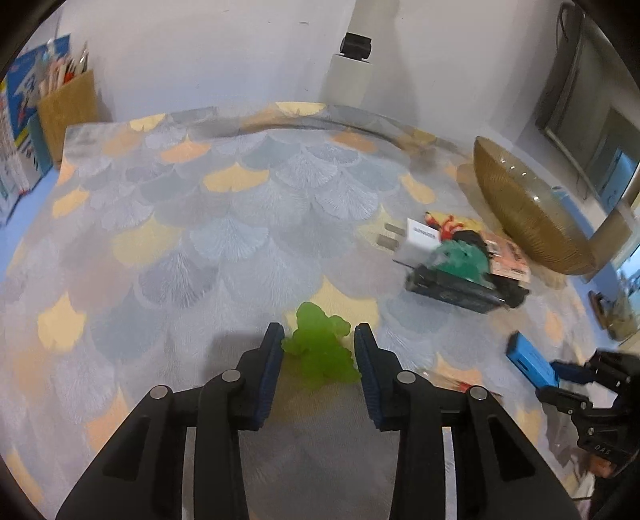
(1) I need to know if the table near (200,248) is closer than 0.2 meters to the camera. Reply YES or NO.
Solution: YES
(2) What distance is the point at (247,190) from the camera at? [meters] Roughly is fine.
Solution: 0.19
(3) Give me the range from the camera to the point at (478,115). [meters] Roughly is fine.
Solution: 0.32
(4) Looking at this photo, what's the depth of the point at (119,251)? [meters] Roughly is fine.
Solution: 0.13
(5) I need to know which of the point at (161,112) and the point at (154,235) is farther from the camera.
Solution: point at (161,112)
